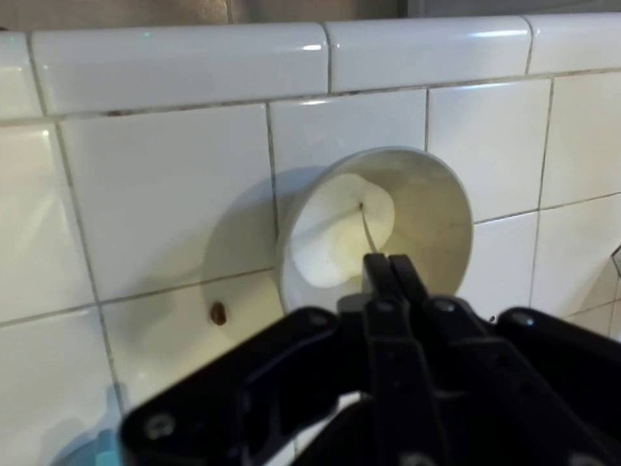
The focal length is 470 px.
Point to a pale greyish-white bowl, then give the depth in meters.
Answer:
(451, 213), 0.309 meters

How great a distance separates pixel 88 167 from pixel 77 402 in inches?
5.56

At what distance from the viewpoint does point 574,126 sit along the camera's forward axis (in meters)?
0.375

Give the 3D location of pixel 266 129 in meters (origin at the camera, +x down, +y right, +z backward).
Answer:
(-0.061, -0.026, -0.280)

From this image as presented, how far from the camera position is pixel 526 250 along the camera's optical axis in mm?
395

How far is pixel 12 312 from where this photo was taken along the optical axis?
0.253m

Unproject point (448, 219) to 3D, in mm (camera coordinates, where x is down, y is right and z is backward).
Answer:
(-9, 90, -311)

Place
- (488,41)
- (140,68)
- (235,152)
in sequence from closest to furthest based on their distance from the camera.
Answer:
(140,68), (235,152), (488,41)

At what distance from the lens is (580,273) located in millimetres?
431

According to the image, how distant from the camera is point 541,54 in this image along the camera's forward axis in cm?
34.3

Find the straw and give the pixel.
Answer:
(367,231)

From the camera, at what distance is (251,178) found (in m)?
0.284

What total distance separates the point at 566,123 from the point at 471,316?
1.017ft

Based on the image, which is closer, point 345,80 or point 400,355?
point 400,355

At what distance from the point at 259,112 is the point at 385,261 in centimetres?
14.9

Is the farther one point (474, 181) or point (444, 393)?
point (474, 181)

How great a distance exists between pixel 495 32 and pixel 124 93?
24.2 centimetres

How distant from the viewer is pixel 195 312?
0.966 ft

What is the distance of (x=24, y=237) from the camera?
0.245m
